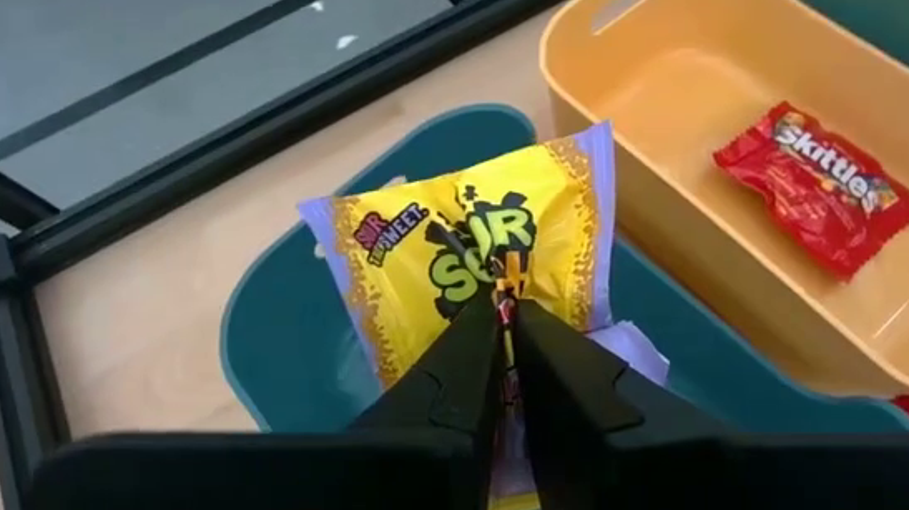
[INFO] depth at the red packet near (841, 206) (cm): 24.8
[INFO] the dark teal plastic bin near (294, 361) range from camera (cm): 20.5
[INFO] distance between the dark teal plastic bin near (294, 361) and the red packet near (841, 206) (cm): 25.2
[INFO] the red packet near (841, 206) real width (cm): 7.9
